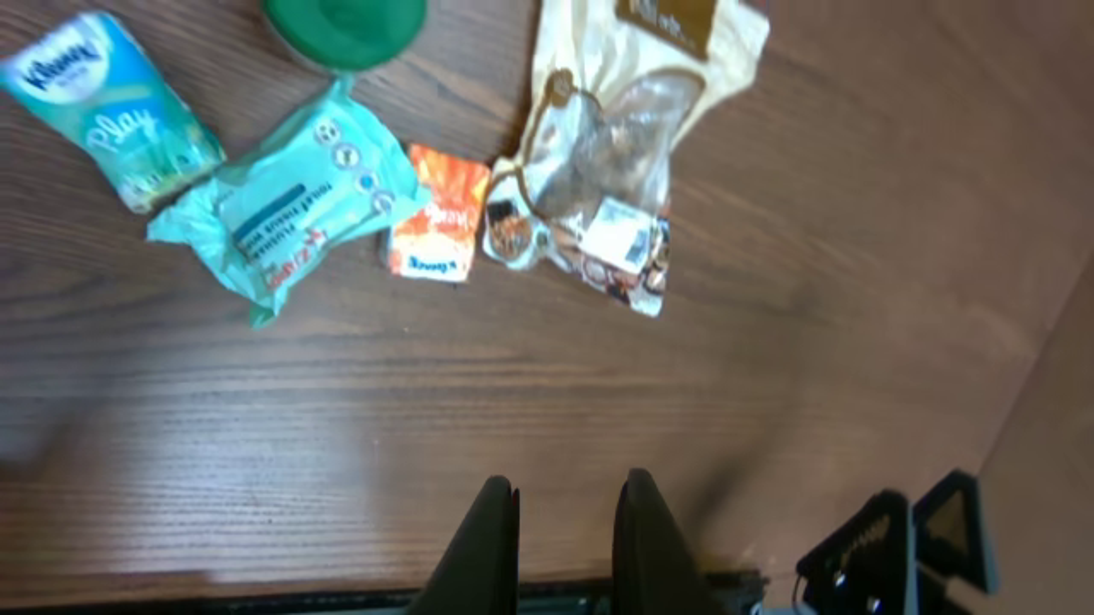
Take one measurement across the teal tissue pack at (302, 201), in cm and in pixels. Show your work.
Actual span ≈ 12.0 cm
Edge pixels: (211, 269), (392, 135)
Apparent span = √((392 − 211)² + (269 − 135)²) = 225 px
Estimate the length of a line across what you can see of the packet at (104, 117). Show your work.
Actual span ≈ 4.6 cm
Edge pixels: (74, 143), (157, 74)
Apparent span = √((157 − 74)² + (143 − 74)²) = 108 px
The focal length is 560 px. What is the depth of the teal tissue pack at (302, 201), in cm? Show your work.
Depth = focal length × actual span / apparent span = 560 × 12.0 / 225 = 29.9 cm
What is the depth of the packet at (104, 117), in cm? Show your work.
Depth = focal length × actual span / apparent span = 560 × 4.6 / 108 = 23.9 cm
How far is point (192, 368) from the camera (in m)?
0.32
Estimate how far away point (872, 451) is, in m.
0.66
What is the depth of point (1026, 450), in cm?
78.5
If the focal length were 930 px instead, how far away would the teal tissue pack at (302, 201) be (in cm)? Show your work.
Depth = focal length × actual span / apparent span = 930 × 12.0 / 225 = 49.6 cm
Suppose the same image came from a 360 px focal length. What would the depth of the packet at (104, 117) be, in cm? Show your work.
Depth = focal length × actual span / apparent span = 360 × 4.6 / 108 = 15.3 cm
